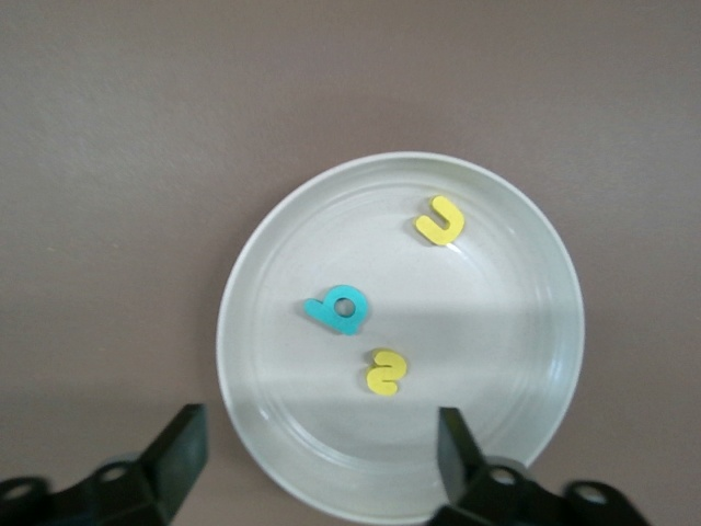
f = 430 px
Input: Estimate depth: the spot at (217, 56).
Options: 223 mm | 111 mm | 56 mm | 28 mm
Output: 223 mm
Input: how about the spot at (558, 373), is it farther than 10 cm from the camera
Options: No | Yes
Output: Yes
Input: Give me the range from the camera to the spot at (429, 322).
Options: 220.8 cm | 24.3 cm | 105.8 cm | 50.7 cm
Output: 24.3 cm
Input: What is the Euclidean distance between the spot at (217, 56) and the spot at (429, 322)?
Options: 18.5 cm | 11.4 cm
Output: 18.5 cm
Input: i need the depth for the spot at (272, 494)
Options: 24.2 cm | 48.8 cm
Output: 24.2 cm
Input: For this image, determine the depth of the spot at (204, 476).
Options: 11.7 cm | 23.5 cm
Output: 23.5 cm
